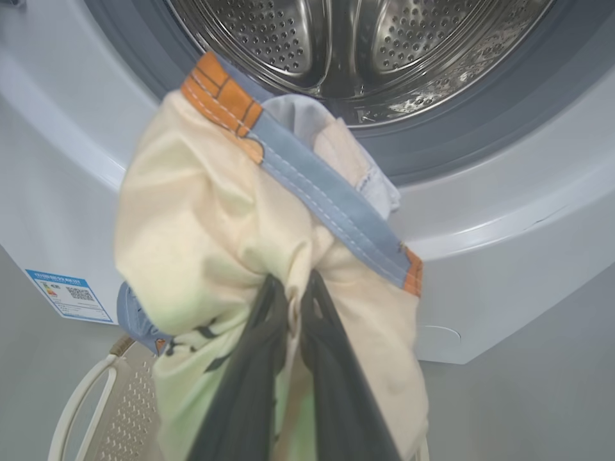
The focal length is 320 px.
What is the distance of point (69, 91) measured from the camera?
0.639 feet

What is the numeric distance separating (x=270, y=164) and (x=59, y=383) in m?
0.47

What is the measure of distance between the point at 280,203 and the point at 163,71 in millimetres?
161

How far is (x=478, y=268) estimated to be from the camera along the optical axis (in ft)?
0.97

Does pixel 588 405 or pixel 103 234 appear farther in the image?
pixel 588 405

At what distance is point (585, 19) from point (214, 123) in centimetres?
22.4

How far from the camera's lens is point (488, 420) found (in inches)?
17.43

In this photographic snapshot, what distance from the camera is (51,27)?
0.548ft

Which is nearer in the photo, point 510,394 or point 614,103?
point 614,103

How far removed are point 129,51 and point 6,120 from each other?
0.10m

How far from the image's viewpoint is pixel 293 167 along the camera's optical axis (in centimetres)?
8.5

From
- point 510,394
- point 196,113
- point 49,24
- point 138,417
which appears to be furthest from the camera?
point 510,394

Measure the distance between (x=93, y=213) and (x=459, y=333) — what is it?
42.2 cm

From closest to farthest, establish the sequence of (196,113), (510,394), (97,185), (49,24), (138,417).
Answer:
(196,113) → (49,24) → (97,185) → (138,417) → (510,394)

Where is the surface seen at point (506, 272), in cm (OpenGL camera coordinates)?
(18.7, -4.0, -29.9)

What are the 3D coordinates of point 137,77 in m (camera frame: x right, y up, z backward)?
(-0.107, 0.097, -0.190)

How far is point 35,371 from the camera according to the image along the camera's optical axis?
1.261 feet

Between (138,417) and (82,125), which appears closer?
(82,125)

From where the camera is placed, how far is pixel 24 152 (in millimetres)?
209

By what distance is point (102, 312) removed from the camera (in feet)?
1.27

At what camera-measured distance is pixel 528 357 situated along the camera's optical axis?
52.0 cm

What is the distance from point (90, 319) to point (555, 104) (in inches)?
20.98

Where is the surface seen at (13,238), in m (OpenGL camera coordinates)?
(-0.277, -0.008, -0.281)
